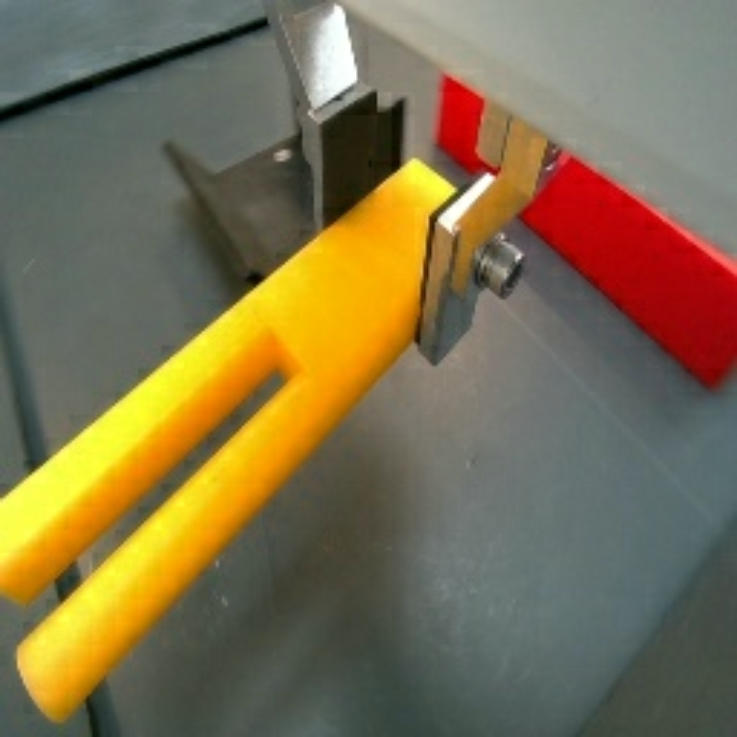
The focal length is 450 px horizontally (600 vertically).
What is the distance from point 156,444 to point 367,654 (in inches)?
4.54

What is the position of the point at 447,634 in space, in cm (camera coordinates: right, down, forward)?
(3.6, 8.1, 18.4)

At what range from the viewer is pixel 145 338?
262mm

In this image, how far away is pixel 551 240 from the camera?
0.297 m

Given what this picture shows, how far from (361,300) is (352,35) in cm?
41.0

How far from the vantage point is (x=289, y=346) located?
11.9 cm

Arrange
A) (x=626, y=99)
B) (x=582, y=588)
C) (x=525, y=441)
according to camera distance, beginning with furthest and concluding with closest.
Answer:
(x=525, y=441) > (x=582, y=588) > (x=626, y=99)

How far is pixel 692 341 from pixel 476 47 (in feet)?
0.790

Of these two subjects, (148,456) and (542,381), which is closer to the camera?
(148,456)

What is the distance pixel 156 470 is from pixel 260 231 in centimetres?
20.8

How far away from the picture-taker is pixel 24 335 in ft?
0.865

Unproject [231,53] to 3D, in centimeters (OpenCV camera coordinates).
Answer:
(-12.6, -23.4, 43.9)

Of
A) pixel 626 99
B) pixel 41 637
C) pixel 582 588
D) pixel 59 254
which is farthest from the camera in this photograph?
pixel 59 254

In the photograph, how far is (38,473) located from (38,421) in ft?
0.535

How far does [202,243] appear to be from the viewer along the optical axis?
0.303 metres

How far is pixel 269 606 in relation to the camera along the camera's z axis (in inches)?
7.48

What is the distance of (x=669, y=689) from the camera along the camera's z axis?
15.7cm

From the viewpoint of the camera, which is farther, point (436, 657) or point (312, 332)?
point (436, 657)

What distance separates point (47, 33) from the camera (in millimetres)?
387

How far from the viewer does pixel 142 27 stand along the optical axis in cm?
41.7

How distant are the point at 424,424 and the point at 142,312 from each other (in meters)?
0.176

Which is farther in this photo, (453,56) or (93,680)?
(93,680)

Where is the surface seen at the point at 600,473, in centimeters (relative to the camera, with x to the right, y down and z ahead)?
(11.8, 3.8, 21.9)
